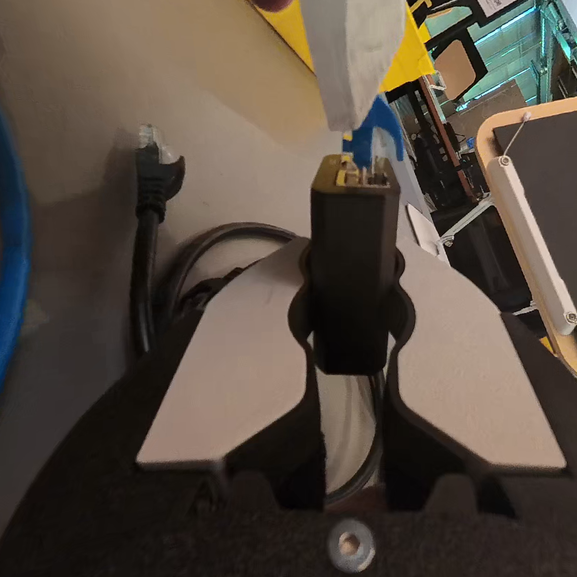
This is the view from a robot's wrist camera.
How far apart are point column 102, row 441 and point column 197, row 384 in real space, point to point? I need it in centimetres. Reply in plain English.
A string stretched from point column 102, row 441 to point column 197, row 384 would measure 1.7 cm.
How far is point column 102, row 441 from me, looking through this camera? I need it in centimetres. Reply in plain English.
The z-distance from the camera to point column 102, row 441 is 7.2 cm.
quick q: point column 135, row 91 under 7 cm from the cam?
Nope.
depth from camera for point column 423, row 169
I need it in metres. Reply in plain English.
The depth of point column 423, row 169 is 2.824 m.
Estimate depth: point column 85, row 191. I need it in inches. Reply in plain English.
Relative to the camera, point column 85, row 191 sits at a depth of 5.3 in.
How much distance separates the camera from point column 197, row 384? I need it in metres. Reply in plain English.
In camera coordinates, point column 197, row 384 has a depth of 0.080 m.
